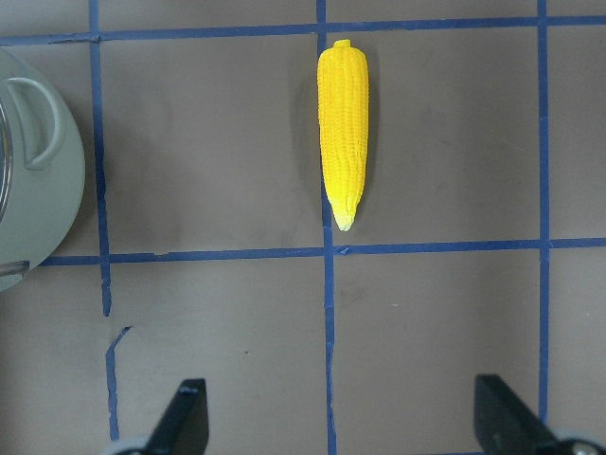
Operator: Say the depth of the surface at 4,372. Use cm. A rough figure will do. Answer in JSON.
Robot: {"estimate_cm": 48}
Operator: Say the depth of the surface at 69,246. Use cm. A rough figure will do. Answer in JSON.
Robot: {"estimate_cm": 48}
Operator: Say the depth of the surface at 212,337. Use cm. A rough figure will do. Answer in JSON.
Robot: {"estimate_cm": 48}
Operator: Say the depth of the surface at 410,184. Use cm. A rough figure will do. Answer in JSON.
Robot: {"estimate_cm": 47}
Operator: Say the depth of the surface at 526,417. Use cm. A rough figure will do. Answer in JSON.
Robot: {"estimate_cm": 12}
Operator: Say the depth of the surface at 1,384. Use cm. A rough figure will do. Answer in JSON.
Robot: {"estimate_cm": 48}
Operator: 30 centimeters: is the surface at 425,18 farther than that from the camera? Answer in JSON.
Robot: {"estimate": true}
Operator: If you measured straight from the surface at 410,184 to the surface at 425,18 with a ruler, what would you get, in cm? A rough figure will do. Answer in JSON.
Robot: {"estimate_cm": 18}
